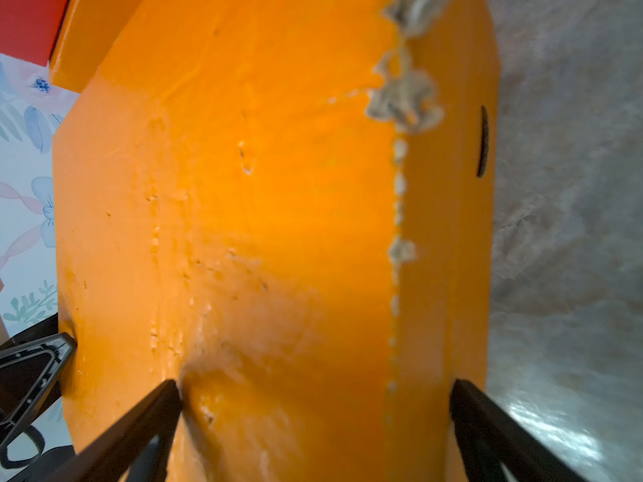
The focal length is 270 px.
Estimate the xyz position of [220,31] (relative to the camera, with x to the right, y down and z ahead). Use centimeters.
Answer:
(-2.8, -5.4, 7.4)

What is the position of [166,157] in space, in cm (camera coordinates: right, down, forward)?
(-5.8, -2.9, 10.1)

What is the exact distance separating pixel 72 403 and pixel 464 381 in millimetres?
304

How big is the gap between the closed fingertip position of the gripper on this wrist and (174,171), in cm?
9.1

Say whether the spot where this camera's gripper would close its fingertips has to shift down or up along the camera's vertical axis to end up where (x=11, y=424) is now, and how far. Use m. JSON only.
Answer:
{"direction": "down", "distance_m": 0.078}

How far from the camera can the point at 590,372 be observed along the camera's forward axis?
0.360 ft

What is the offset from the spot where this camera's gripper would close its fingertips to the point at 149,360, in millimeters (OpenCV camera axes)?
(-76, -2, 23)

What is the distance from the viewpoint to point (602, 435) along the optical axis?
108 millimetres

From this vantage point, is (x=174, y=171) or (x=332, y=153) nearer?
(x=332, y=153)

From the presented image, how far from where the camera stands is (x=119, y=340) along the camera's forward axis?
14.3 centimetres

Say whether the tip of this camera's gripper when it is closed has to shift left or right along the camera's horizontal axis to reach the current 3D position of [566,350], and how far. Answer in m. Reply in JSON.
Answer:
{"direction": "right", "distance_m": 0.103}

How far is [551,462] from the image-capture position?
0.060 metres

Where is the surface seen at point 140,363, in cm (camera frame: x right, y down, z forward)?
(-8.3, 5.2, 12.4)

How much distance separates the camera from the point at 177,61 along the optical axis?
93 mm

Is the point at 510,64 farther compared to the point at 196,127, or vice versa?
the point at 510,64

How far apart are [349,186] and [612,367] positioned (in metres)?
0.134

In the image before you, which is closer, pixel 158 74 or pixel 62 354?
pixel 158 74

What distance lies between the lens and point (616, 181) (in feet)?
0.341

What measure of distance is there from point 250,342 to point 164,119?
0.084m

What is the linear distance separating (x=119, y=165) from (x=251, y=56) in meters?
0.110

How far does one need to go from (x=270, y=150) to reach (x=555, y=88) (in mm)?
129

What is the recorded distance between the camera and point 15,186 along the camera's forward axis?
552mm

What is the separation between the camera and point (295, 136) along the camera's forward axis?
5.8 cm

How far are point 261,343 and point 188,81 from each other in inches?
3.14

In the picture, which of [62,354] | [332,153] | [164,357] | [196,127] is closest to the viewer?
[332,153]

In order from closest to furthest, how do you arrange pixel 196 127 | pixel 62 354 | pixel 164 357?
pixel 196 127 < pixel 164 357 < pixel 62 354

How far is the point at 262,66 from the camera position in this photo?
6.3 centimetres
